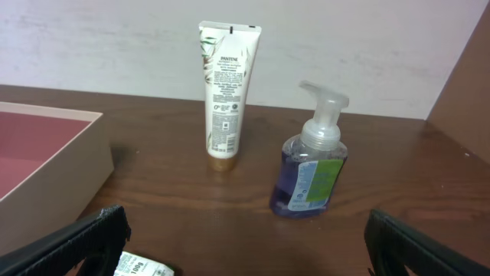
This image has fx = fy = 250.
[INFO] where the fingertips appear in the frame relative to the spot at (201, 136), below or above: below
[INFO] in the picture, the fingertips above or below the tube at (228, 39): below
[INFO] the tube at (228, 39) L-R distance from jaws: 2 centimeters left
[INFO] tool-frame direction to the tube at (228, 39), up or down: up
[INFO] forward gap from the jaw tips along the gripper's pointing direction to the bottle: 17 centimeters
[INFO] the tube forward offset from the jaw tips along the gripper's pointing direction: 25 centimeters
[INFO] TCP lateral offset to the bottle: 8 centimeters right
